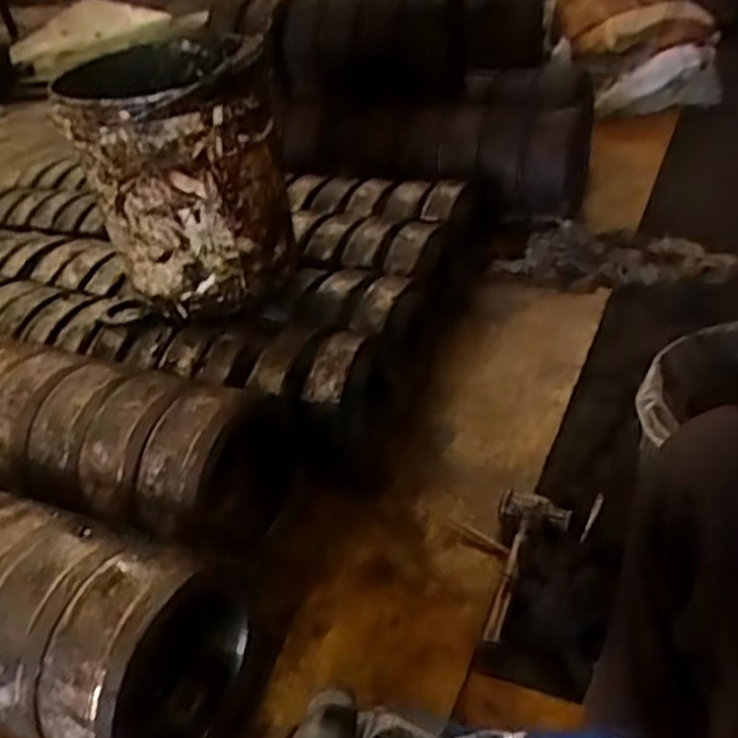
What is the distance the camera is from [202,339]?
3.857 feet

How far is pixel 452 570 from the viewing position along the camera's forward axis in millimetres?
1014

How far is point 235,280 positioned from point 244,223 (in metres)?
0.090

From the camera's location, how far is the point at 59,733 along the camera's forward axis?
0.711 meters

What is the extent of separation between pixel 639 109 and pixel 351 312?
1351 millimetres

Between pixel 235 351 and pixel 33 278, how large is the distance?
19.82 inches

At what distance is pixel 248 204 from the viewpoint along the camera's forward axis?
1.098m

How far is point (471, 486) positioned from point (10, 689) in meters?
0.645

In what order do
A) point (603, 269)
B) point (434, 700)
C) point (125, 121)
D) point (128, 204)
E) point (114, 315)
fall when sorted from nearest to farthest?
point (434, 700) → point (125, 121) → point (128, 204) → point (114, 315) → point (603, 269)

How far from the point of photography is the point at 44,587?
29.67 inches

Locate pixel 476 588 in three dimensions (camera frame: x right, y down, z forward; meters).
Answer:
(0.139, 0.282, 0.995)

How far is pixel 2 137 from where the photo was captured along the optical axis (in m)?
2.316

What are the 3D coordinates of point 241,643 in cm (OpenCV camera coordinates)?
(-13.8, 29.7, 83.8)

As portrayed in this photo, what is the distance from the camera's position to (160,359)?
1.171 m

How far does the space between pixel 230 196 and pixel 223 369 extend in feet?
0.812

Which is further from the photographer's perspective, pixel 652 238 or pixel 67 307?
pixel 652 238

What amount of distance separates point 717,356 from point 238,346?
0.648 m

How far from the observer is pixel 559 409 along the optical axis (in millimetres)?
1223

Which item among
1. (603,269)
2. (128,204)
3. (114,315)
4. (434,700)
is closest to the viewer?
(434,700)

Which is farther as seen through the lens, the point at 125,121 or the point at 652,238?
the point at 652,238

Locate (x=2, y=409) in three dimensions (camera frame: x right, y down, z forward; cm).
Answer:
(-47.2, 5.2, 99.6)

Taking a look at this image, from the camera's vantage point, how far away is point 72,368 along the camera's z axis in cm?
104.2
